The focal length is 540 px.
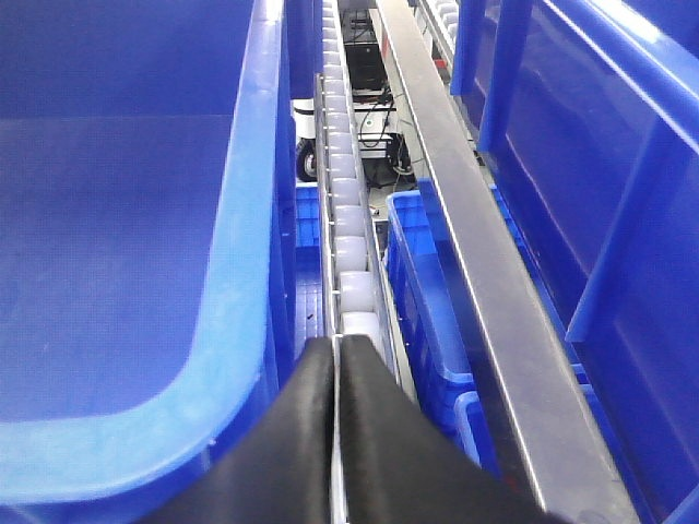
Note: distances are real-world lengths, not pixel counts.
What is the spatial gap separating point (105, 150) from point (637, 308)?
0.388 m

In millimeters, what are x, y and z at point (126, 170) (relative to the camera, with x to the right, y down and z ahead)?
(-163, -52, 419)

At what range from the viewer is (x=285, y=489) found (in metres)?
0.063

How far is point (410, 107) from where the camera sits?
19.10 inches

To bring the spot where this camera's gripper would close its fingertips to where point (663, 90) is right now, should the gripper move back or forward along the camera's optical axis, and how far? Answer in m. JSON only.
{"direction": "forward", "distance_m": 0.072}

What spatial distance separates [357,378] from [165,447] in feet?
0.124

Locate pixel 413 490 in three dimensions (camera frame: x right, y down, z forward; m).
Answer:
(0.009, 0.030, 0.063)

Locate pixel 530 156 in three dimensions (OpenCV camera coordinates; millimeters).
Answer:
(128, -54, 358)

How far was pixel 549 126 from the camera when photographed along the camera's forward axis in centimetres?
32.5

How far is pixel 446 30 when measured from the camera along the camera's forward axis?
2.105 feet

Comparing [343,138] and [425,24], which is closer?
[343,138]

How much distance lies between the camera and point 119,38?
1.375ft

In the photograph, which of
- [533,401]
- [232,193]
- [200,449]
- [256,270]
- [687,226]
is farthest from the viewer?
[533,401]

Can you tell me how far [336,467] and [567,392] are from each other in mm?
166

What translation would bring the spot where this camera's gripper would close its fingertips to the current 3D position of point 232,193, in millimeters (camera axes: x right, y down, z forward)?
(-30, -43, 34)

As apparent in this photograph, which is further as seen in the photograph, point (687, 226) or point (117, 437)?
point (687, 226)

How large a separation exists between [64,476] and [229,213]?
0.075 m

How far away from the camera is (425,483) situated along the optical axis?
0.214 feet

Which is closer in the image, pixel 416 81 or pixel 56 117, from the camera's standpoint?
pixel 56 117

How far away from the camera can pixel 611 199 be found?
261 mm

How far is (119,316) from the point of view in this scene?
323 mm

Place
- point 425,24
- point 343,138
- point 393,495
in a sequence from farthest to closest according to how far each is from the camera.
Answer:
point 425,24, point 343,138, point 393,495

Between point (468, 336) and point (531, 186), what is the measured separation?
0.386ft

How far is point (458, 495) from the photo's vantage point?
0.062 metres

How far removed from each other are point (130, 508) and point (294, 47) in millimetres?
463

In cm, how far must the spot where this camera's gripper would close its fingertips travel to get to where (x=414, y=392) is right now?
76.3

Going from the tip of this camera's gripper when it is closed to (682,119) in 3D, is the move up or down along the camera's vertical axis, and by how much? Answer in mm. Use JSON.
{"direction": "up", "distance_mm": 70}
